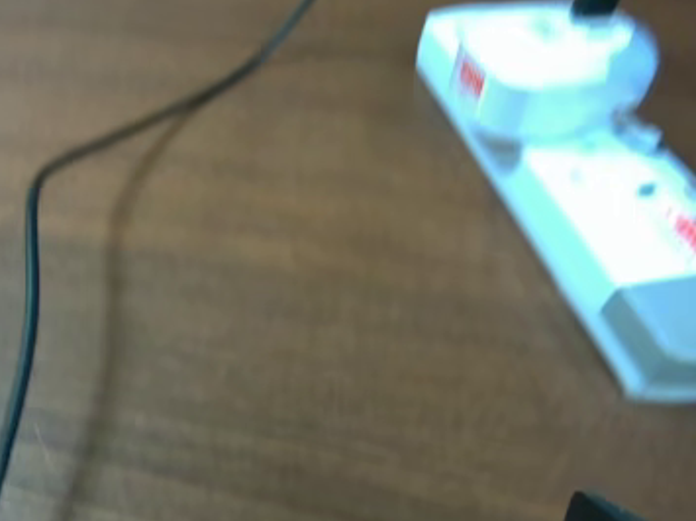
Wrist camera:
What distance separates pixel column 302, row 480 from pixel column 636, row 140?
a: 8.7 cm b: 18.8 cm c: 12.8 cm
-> b
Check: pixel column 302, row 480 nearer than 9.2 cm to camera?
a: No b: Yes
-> a
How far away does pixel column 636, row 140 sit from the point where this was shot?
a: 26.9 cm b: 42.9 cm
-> a
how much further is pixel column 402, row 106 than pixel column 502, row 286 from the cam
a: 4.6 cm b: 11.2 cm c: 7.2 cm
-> c
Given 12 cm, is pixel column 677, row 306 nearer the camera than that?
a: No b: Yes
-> a
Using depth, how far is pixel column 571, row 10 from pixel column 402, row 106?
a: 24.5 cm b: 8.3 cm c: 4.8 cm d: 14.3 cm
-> b
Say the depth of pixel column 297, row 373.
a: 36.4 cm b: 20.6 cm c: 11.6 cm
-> b
